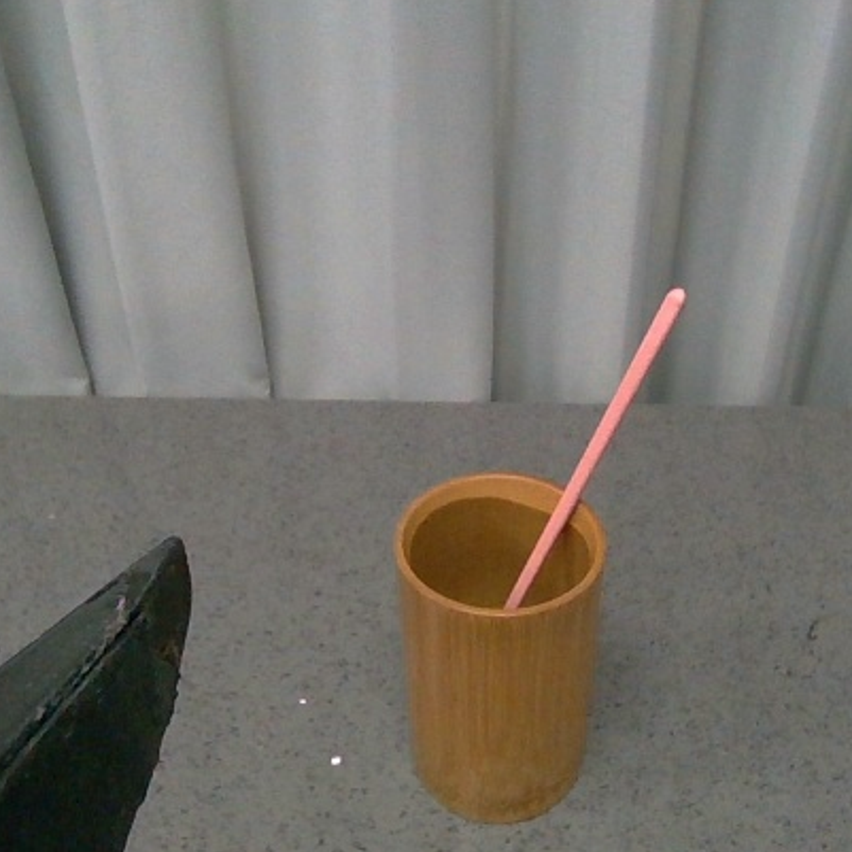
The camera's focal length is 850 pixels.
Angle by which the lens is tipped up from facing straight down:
55 deg
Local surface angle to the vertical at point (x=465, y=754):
1 deg
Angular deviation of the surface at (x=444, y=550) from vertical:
3 deg
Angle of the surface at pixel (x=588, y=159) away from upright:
3 deg
